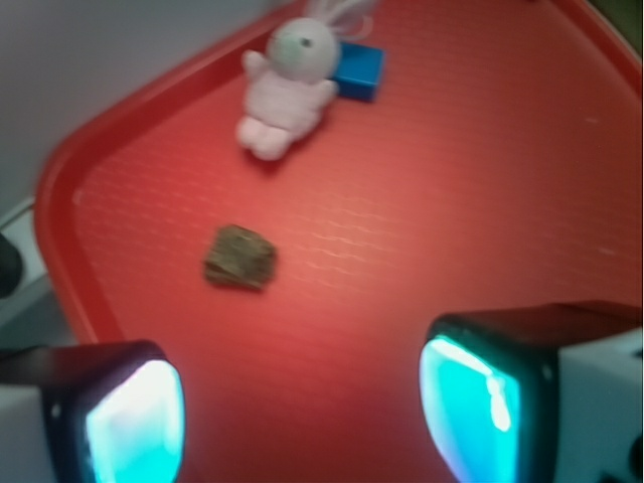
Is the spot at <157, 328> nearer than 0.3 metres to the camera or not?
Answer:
Yes.
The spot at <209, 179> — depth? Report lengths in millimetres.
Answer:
About 196 millimetres.
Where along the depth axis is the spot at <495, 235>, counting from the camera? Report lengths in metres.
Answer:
About 0.184 metres.
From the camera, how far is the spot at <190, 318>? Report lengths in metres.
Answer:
About 0.179 metres.
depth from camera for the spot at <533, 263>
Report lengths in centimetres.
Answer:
About 18.1 centimetres.
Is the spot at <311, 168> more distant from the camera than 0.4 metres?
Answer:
No.
